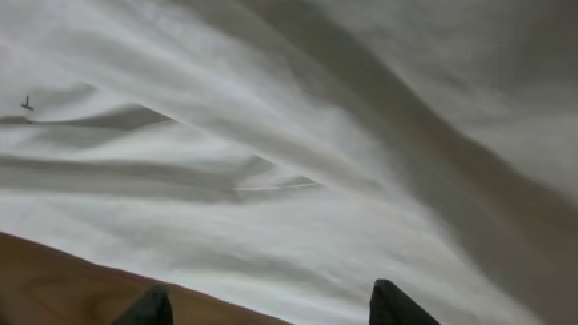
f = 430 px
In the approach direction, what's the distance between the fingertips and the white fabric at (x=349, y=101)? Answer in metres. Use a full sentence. For the fingertips to be even with the white fabric at (x=349, y=101), the arm must advance 0.083 metres.
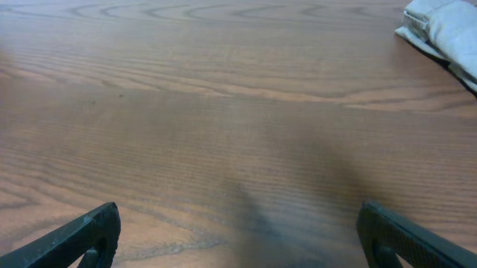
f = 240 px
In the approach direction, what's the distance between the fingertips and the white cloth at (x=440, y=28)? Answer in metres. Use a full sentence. For the fingertips to be even with the white cloth at (x=440, y=28), the arm must advance 0.275 metres.
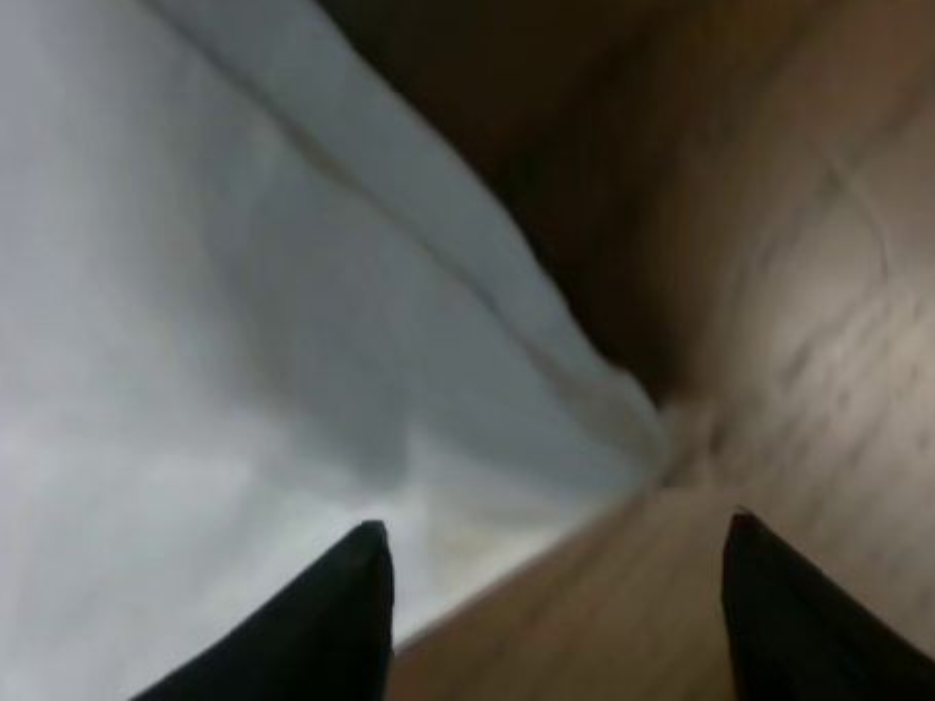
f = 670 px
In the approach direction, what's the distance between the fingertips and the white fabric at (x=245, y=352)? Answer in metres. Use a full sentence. For the fingertips to be even with the white fabric at (x=245, y=352), the arm must advance 0.021 metres.
